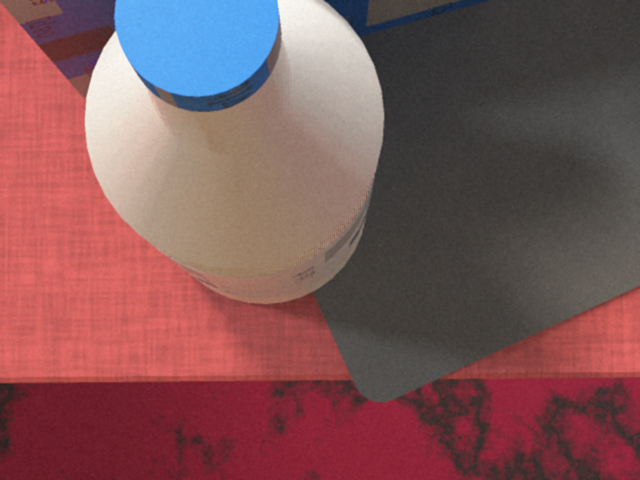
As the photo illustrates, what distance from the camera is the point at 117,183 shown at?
39.3cm

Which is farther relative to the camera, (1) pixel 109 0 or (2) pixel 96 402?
(2) pixel 96 402

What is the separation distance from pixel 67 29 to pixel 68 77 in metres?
0.06

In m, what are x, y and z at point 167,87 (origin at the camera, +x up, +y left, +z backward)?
(0.028, 0.028, -0.290)

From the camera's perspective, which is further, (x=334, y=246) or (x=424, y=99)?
(x=424, y=99)

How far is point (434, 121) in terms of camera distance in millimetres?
593

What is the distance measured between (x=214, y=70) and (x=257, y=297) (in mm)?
257

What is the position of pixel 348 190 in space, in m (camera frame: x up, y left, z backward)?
(0.012, -0.007, -0.396)

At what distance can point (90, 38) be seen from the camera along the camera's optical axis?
488 mm

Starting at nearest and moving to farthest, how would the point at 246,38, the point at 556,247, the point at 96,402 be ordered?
the point at 246,38
the point at 556,247
the point at 96,402

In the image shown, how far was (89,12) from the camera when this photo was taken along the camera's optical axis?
0.46 metres

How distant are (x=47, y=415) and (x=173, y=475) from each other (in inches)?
4.90

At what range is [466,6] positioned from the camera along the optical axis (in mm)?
595

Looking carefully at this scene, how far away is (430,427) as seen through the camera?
1.42 m

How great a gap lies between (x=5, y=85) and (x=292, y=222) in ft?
0.80

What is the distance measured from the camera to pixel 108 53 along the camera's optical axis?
40.0 centimetres

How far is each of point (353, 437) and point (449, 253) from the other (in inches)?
33.38

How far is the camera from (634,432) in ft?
4.65

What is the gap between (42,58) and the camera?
59.8cm

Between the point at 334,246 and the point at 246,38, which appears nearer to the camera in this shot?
the point at 246,38

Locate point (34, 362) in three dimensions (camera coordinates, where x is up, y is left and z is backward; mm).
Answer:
(-45, 105, -588)

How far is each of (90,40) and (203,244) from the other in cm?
12.3

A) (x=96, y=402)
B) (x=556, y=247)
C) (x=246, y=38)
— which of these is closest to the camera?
(x=246, y=38)
